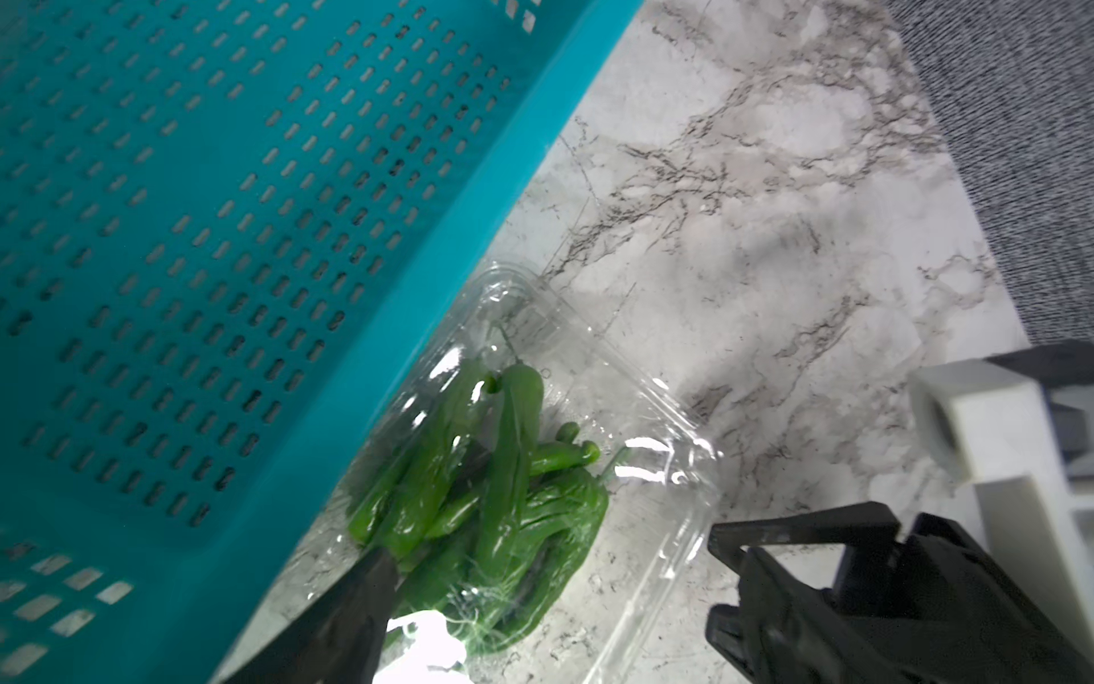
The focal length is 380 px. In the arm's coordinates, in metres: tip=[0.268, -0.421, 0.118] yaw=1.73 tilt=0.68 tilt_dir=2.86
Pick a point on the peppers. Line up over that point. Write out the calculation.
Peppers: at (504, 473)
Where the gripper would land: (513, 509)
Error right in the picture ~ -0.003 m
Error up in the picture ~ 0.012 m
Picture right, in the arm's axes = (cos(yaw), sin(yaw)) = (cos(1.73), sin(1.73)) = (-0.159, 0.987)
Picture up, in the arm's axes = (-sin(yaw), cos(yaw)) = (-0.987, -0.159)
Move = error right * picture right + error up * picture up = -0.003 * (-0.159, 0.987) + 0.012 * (-0.987, -0.159) = (-0.011, -0.005) m
Target = tip + move = (0.268, -0.421) + (-0.011, -0.005) = (0.257, -0.426) m
Distance to move = sqrt((-0.011)**2 + (-0.005)**2) = 0.012 m
Lined up to begin with (within 0.02 m)? 0.012 < 0.02, so yes
